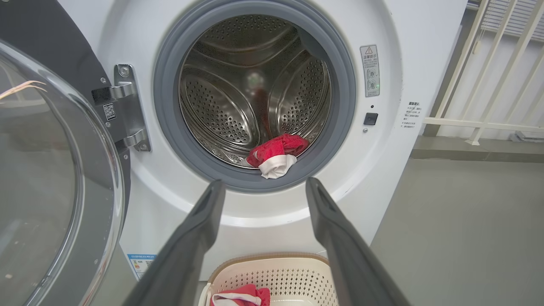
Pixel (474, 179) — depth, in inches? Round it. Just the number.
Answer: 46
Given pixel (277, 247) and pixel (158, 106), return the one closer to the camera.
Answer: pixel (158, 106)
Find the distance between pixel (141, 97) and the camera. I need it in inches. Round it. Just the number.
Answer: 13
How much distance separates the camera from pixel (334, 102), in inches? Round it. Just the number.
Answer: 15
